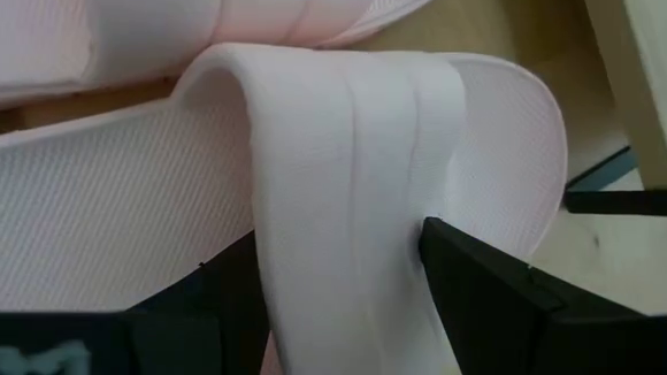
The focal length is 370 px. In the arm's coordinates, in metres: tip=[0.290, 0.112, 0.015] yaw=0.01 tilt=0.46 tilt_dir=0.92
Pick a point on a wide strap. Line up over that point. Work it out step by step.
Wide strap: pixel (347, 193)
Going straight down, the gripper lands at: (350, 233)
Offset right in the image: about -0.009 m
Offset up in the image: about 0.013 m
Image right, in the arm's axes = (cos(yaw), sin(yaw)) = (cos(0.01), sin(0.01)) = (1.000, 0.010)
Image up, in the arm's axes = (-sin(yaw), cos(yaw)) = (-0.010, 1.000)
Move = offset right * image right + offset up * image up = -0.009 * (1.000, 0.010) + 0.013 * (-0.010, 1.000) = (-0.009, 0.013) m
Target = tip + move = (0.290, 0.112) + (-0.009, 0.013) = (0.281, 0.125) m
Distance to move = sqrt((-0.009)^2 + 0.013^2) = 0.016 m
Lined up before the move (within 0.02 m)? 0.016 < 0.02, so yes
